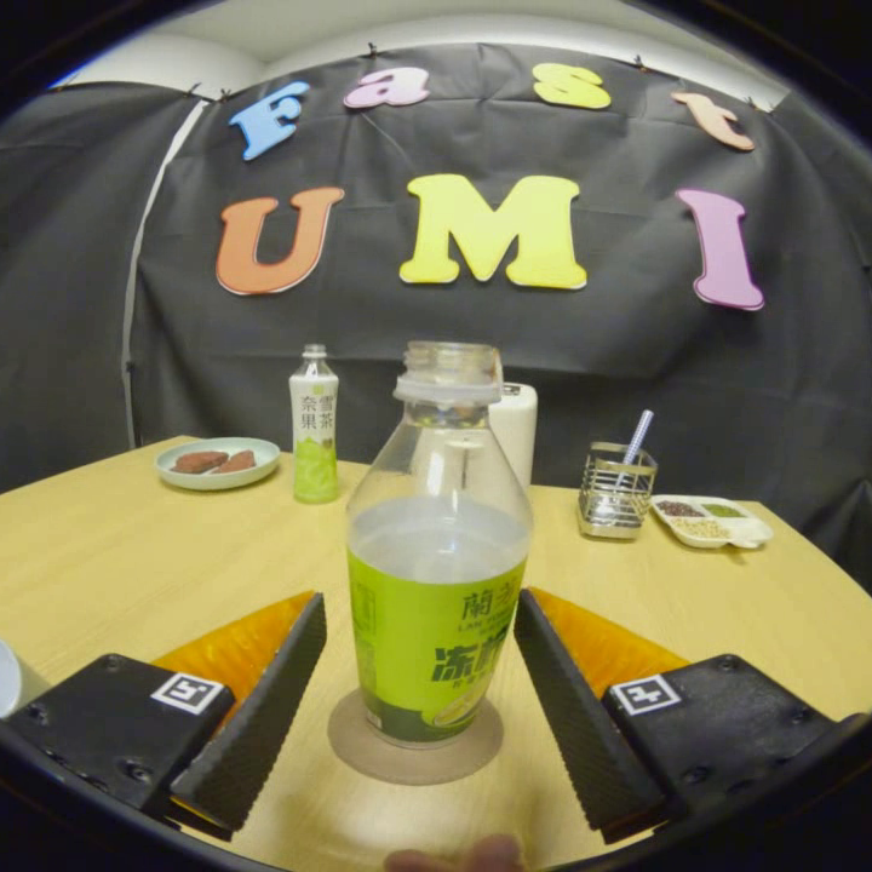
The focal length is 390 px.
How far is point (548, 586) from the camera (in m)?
0.327
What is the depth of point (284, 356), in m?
0.708
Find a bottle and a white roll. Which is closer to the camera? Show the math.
Bottle: pixel (436, 571), depth ~ 11.0 cm
White roll: pixel (514, 430), depth ~ 39.6 cm
Compare the depths: 11.0 < 39.6
Closer: bottle
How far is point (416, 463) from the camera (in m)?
0.122
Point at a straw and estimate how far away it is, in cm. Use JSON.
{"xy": [638, 436], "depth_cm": 46.7}
